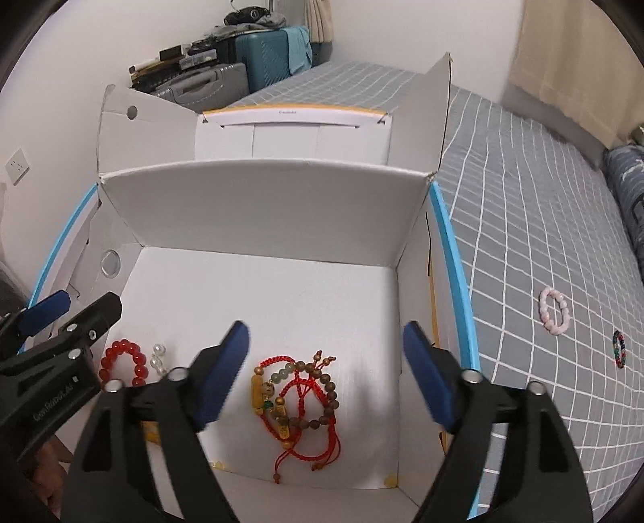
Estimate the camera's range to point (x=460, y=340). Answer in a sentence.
It's 0.105 metres away.
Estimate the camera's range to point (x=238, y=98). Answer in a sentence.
It's 0.725 metres away.
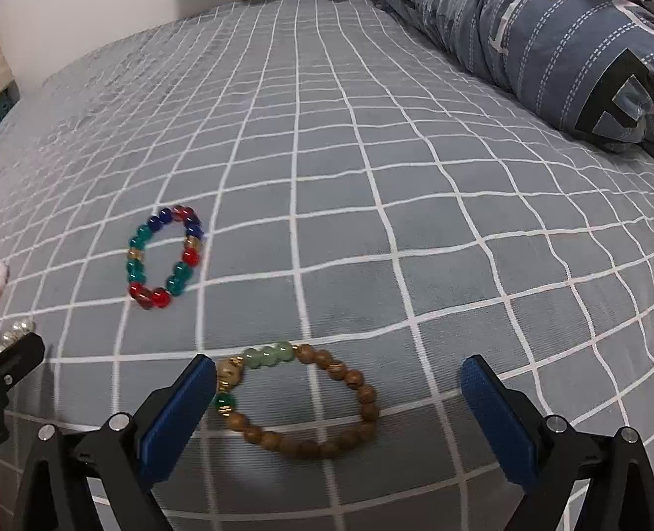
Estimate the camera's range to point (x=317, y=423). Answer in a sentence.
It's 0.109 metres away.
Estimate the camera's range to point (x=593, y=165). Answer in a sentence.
It's 0.202 metres away.
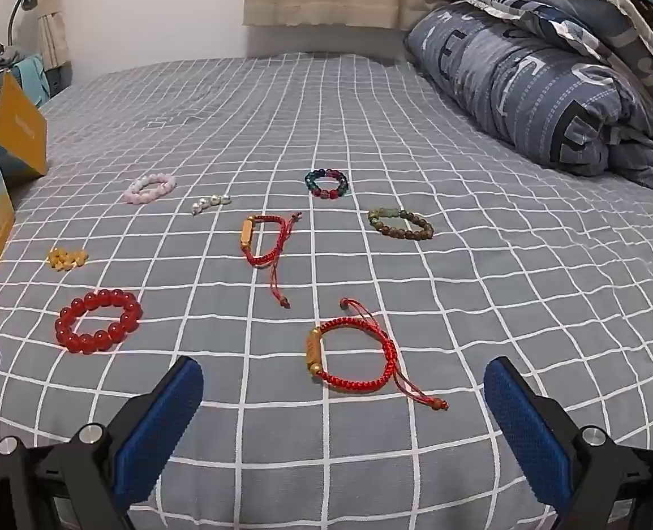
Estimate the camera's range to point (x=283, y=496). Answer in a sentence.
It's 0.155 metres away.
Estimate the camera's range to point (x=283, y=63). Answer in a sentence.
It's 1.055 metres away.
